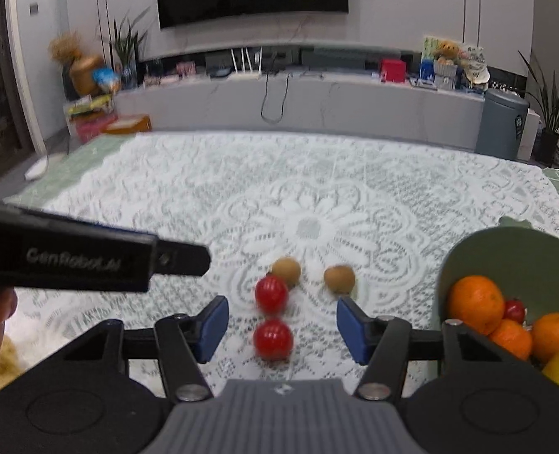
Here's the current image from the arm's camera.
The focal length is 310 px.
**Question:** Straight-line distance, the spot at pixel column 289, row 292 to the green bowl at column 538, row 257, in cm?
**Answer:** 22.4cm.

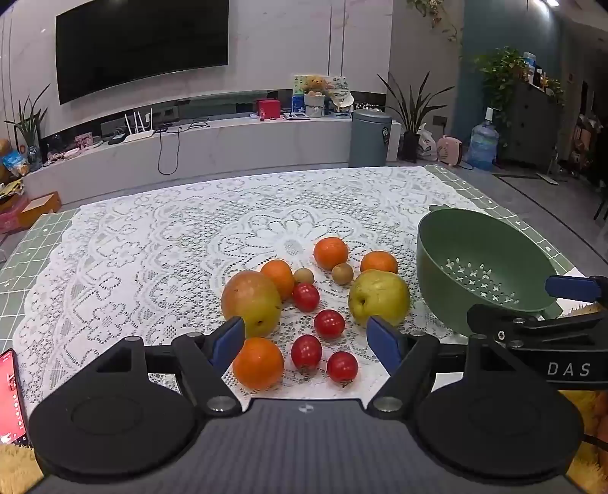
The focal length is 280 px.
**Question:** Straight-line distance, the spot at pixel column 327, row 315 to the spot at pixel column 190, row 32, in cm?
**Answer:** 185.7cm.

